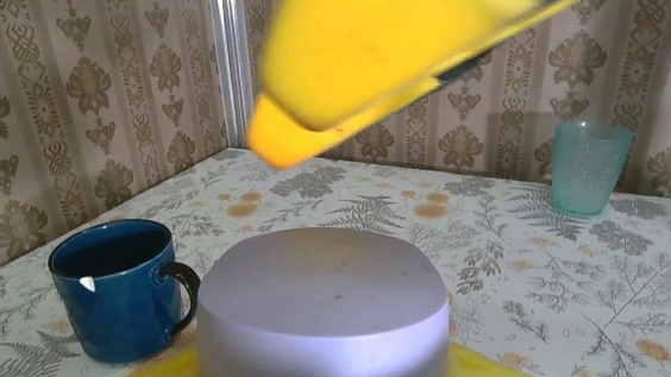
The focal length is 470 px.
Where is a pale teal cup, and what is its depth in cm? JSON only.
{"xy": [590, 151], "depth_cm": 50.3}
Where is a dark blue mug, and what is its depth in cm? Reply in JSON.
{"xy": [121, 253], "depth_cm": 39.5}
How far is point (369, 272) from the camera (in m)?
0.07
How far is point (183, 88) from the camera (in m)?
0.74
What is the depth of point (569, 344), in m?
0.35
